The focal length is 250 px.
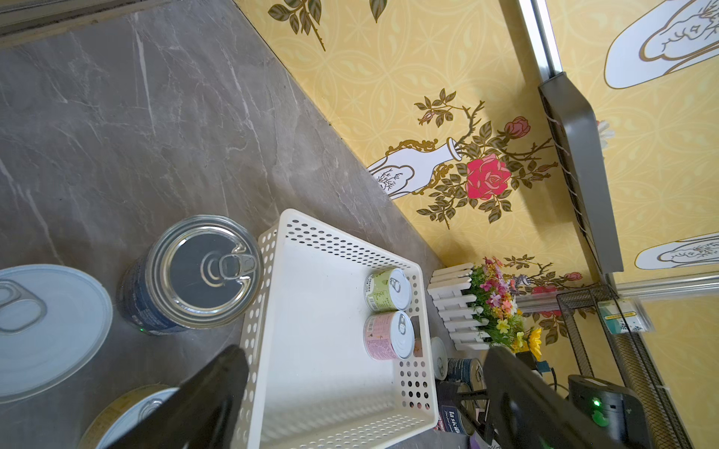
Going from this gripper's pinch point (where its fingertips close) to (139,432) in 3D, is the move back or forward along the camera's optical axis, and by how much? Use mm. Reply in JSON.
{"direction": "back", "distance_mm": 36}

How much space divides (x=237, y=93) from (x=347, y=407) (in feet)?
1.63

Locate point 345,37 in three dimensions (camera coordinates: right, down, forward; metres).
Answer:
(-0.031, -0.319, 0.475)

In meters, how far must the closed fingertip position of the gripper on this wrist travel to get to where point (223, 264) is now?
0.16

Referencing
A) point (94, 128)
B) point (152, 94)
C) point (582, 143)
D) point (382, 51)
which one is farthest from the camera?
point (382, 51)

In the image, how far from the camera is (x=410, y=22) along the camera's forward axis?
1.437 ft

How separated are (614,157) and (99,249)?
835 mm

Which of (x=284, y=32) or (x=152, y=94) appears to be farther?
(x=284, y=32)

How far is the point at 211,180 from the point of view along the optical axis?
332mm

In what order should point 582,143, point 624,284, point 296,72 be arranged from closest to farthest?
1. point 582,143
2. point 296,72
3. point 624,284

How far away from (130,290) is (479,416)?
1.621 feet

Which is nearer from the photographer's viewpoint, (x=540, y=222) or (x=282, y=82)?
(x=282, y=82)

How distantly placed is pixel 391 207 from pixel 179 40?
0.51 meters

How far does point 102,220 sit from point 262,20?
17.22 inches

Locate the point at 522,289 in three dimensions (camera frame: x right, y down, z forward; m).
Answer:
(0.572, 0.239, 0.887)

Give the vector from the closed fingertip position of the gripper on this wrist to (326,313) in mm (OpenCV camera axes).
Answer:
(-57, 96, 315)

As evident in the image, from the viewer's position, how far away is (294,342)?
0.35 metres

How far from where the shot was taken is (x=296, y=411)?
0.33 m

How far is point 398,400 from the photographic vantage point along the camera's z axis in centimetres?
46.5

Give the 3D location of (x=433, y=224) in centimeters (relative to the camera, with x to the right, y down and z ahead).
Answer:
(22.0, 1.9, 76.1)

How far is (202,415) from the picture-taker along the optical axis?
7.5 cm

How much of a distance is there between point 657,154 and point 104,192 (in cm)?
88.9

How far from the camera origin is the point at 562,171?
56.8 cm

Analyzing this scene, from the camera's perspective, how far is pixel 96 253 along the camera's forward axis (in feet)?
0.76

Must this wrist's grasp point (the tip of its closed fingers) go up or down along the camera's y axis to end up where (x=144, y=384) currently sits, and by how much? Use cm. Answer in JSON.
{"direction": "down", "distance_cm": 9.4}

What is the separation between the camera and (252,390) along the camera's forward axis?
231mm
